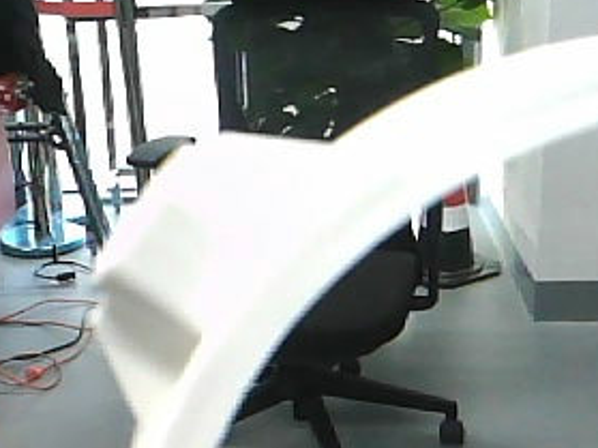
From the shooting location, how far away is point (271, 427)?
229.8cm

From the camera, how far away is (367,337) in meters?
1.90

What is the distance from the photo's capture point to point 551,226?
2681 millimetres

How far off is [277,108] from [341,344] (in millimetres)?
590

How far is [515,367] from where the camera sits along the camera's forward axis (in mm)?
2551

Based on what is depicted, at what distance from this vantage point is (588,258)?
2700mm

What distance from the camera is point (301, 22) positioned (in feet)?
7.33

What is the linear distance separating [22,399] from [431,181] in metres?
2.47

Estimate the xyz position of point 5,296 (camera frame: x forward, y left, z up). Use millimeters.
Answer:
(3023, 856, -214)

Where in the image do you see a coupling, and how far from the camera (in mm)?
[161, 266], 94 mm

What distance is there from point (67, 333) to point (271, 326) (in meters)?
2.78

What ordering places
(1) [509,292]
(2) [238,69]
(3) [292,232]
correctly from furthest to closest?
(1) [509,292]
(2) [238,69]
(3) [292,232]

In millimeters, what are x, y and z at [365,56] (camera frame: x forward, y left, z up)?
(2202, -132, 340)

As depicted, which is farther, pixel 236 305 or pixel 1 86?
pixel 1 86

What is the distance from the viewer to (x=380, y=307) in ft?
6.37

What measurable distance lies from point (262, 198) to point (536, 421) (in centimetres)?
231.9

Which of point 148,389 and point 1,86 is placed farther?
point 1,86

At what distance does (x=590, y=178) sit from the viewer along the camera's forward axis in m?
2.64
